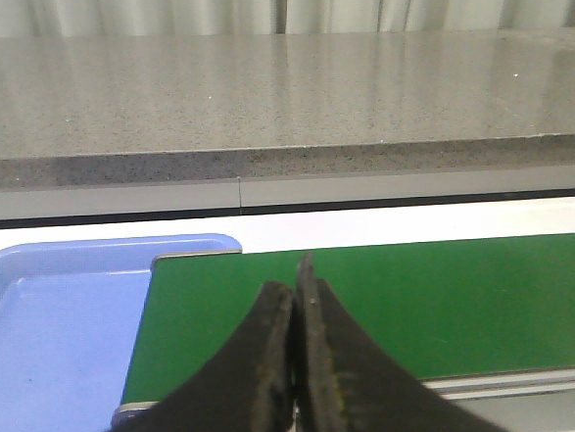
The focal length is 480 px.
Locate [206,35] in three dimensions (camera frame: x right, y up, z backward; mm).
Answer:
(-183, 407, -1078)

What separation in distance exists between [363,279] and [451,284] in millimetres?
71

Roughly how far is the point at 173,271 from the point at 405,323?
195 mm

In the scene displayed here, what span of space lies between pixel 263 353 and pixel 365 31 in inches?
44.71

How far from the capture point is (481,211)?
615mm

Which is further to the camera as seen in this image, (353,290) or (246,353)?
(353,290)

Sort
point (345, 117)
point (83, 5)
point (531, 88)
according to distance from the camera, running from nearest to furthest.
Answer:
point (345, 117) < point (531, 88) < point (83, 5)

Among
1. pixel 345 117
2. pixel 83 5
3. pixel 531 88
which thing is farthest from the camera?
pixel 83 5

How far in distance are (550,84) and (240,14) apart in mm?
670

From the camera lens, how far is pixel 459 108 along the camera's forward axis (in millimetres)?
669

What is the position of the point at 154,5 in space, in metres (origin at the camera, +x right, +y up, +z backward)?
(-0.293, 0.464, -1.056)

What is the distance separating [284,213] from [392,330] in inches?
11.56

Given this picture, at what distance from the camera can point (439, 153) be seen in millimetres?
586

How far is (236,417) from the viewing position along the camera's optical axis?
0.204 feet

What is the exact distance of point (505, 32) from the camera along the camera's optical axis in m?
1.094

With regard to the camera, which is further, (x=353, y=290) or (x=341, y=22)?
(x=341, y=22)

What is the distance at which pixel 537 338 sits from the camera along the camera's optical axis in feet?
1.134

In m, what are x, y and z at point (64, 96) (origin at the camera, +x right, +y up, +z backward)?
(-0.333, 0.179, -0.721)

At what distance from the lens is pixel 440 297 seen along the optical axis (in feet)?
1.260

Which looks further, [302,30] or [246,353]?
[302,30]

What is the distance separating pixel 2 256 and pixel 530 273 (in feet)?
1.646

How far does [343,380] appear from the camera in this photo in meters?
0.070

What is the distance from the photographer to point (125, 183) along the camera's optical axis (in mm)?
575
